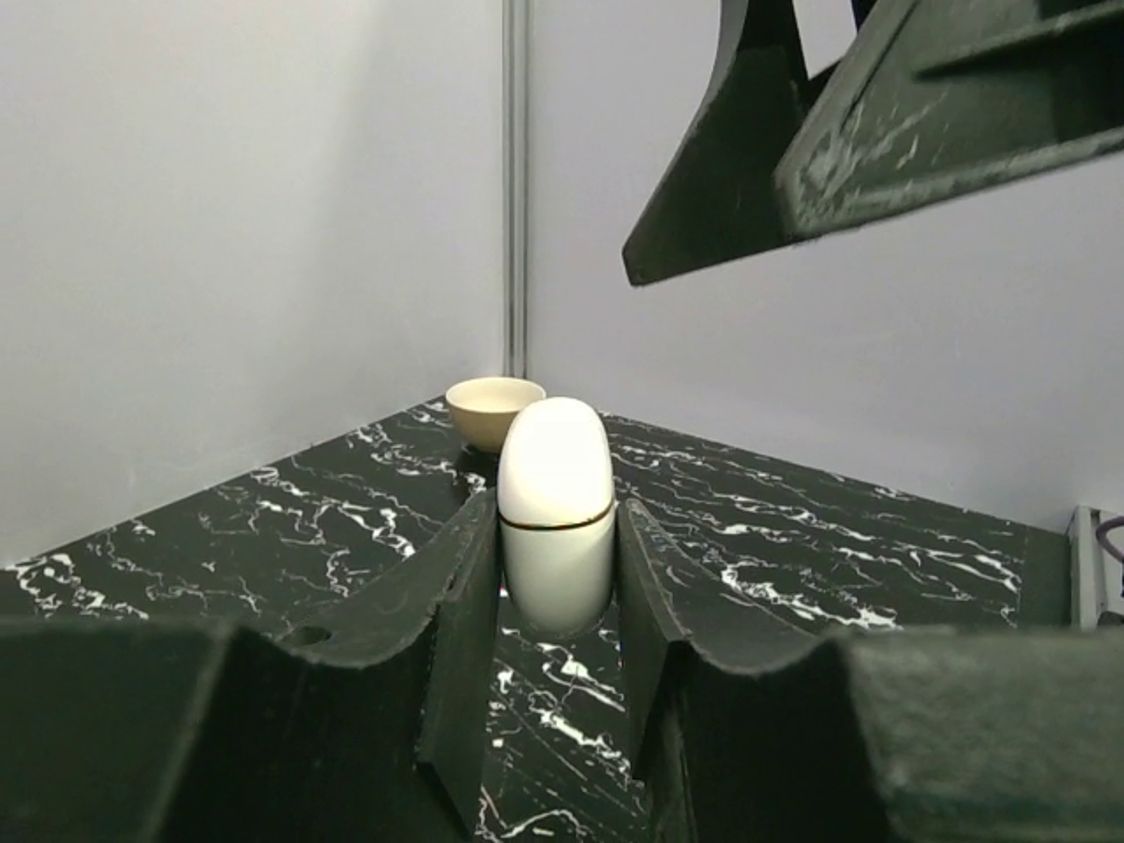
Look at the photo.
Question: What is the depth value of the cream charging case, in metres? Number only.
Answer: 0.123

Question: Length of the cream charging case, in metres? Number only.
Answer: 0.047

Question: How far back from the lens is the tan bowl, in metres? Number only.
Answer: 0.816

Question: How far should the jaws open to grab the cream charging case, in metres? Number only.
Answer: 0.021

